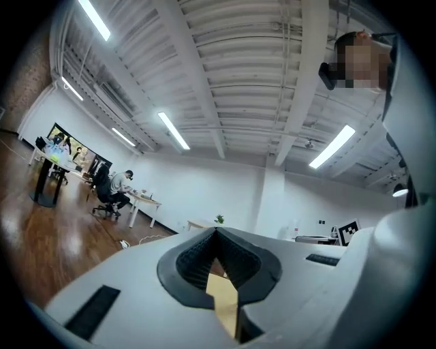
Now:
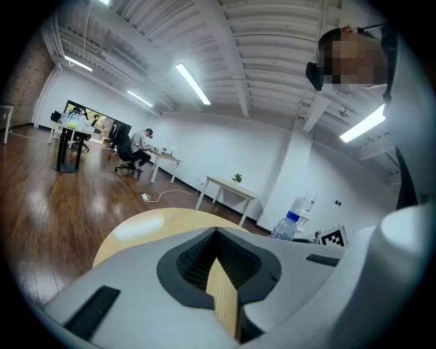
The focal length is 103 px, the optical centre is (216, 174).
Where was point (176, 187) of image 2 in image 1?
[156, 231]
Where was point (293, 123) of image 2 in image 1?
[265, 159]
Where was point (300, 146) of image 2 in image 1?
[274, 179]
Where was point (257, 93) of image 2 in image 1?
[231, 137]
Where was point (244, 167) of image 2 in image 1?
[224, 206]
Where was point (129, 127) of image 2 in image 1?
[110, 164]
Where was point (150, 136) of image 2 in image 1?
[130, 178]
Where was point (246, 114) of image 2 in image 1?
[223, 155]
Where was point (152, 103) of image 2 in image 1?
[135, 142]
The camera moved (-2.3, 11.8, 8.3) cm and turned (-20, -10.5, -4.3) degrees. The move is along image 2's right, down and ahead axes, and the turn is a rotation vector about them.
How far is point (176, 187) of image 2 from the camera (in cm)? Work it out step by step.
Same point in image 1: (156, 231)
Lens distortion: too large to triangulate
Depth ≈ 255.8 cm
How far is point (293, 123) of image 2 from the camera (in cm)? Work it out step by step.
Same point in image 1: (265, 159)
Lens distortion: too large to triangulate
Depth ≈ 193.4 cm
